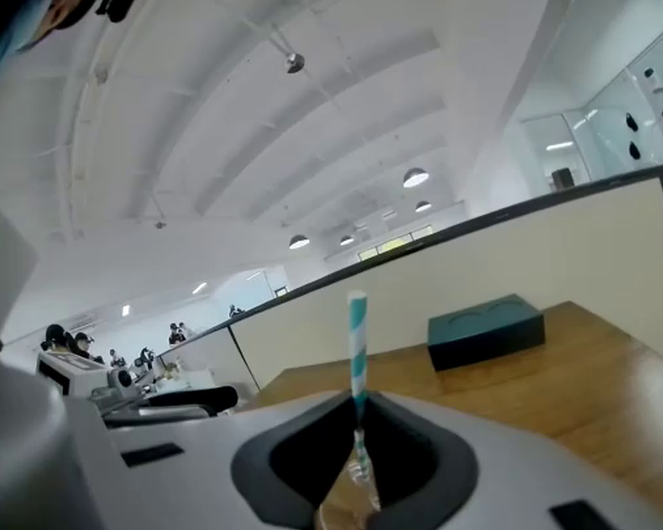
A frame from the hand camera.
[INFO] real distance the spot at pixel (x=271, y=210) to the spot at pixel (x=194, y=173) (feet): 6.6
[INFO] the spot at pixel (x=422, y=165) range from camera (feet): 14.2
[INFO] the spot at pixel (x=383, y=141) z-depth (feet): 12.0
[INFO] camera range to the spot at pixel (x=194, y=173) (feet): 10.0
[INFO] the spot at pixel (x=197, y=360) observed depth (feet): 3.9
[INFO] measured depth of the spot at pixel (x=271, y=210) (feet): 15.8
[INFO] Distance (the spot at pixel (x=408, y=280), the spot at pixel (x=383, y=141)) (feet): 13.6
[INFO] range the spot at pixel (x=422, y=165) to the spot at pixel (x=515, y=297) (feet): 16.5
